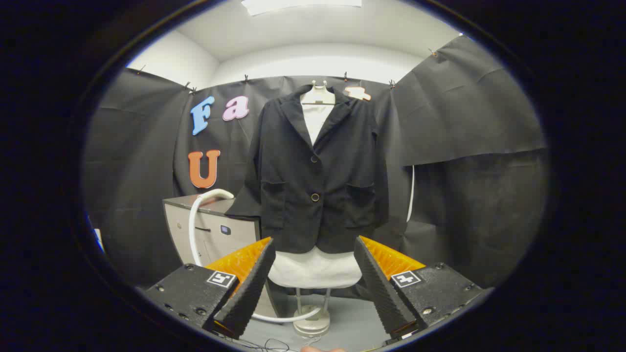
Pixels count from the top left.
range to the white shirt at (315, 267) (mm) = 411
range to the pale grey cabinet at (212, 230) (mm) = 435
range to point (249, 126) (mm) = 880
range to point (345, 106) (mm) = 475
